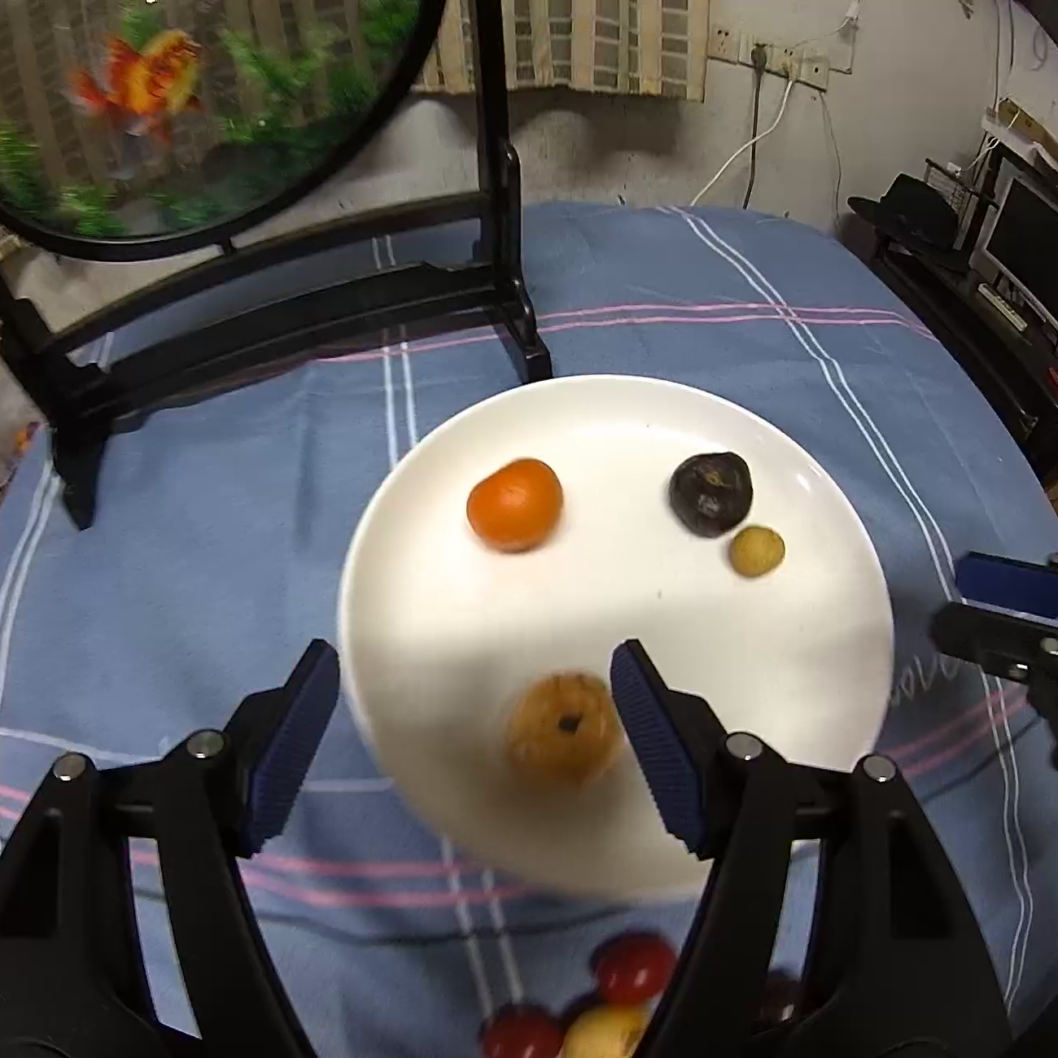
If the dark fruit at [710, 490] had been mistakenly moved to exactly where the small orange-yellow fruit at [515, 509] is, which way would it need to go back in the image, left or right? Return JSON. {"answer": "right"}
From the viewpoint of someone standing in front of the camera but facing toward the lens, on which side, left or right, does the dark fruit at [710, 490] sit relative to the small orange-yellow fruit at [515, 509]? Return JSON. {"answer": "left"}
